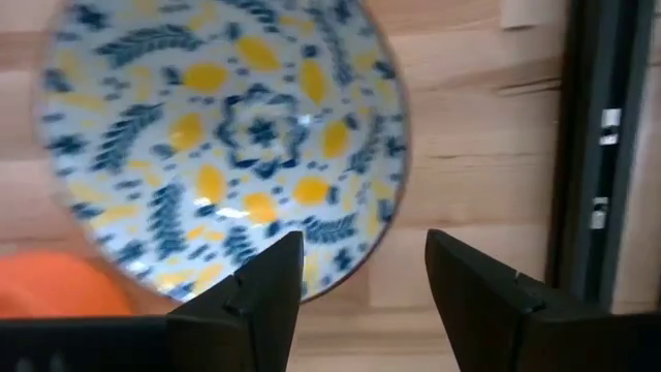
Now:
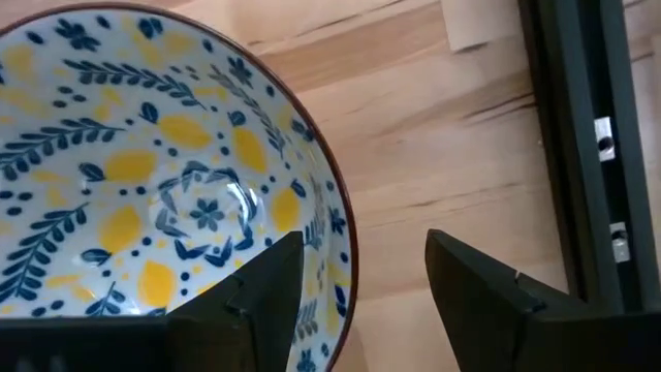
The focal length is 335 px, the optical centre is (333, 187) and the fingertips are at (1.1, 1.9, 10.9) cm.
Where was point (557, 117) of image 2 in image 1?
[576, 102]
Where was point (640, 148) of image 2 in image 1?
[635, 142]
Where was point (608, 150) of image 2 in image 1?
[611, 136]
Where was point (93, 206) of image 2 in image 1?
[168, 106]
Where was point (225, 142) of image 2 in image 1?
[293, 71]
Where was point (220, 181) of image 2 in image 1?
[279, 105]
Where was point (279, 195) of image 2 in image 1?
[330, 126]
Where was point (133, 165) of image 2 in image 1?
[207, 77]
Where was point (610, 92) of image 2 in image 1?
[626, 88]
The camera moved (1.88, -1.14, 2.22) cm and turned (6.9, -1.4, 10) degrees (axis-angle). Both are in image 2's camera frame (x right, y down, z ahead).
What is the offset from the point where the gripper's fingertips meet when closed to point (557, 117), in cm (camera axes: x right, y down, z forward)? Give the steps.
In image 1: (576, 102)
Lens distortion: small, but there's too little parallax to triangulate reliably
Estimated depth ≈ 11.8 cm
Right of the camera = (x - centre x) × depth / focal length = (557 - 333) × 11.8 / 335 = 7.9 cm
Down from the camera = (y - centre y) × depth / focal length = (117 - 187) × 11.8 / 335 = -2.5 cm
From the fingertips = (right, down, depth) - fingertips = (7.9, -2.5, 11.8) - (1.1, 1.9, 10.9) = (6.8, -4.4, 0.9) cm
If I closed now, would that point be between the fingertips? no
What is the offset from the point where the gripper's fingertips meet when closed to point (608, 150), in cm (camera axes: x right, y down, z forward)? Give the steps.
In image 1: (611, 136)
Lens distortion: small
Without the rotation = (611, 136) rotated by (-6.9, 1.4, -10) degrees = (610, 128)
Shift in y = 128 - 150 = -22 px
Pixels from centre = 128 - 187 = -59 px
Depth = (focal length × move down - pixels from centre × move ahead) / shift = (335 × (-1.14) - (-59) × 2.22) / (-22) = (-381.9 - (-130.98)) / (-22) = -250.92 / (-22) = 11.4 cm
Right of the camera = (x - centre x) × depth / focal length = (608 - 333) × 11.4 / 335 = 9.4 cm
Down from the camera = (y - centre y) × depth / focal length = (150 - 187) × 11.4 / 335 = -1.3 cm
From the fingertips = (right, down, depth) - fingertips = (9.4, -1.3, 11.4) - (1.1, 1.9, 10.9) = (8.3, -3.2, 0.5) cm
If I closed now, would that point be between the fingertips? no
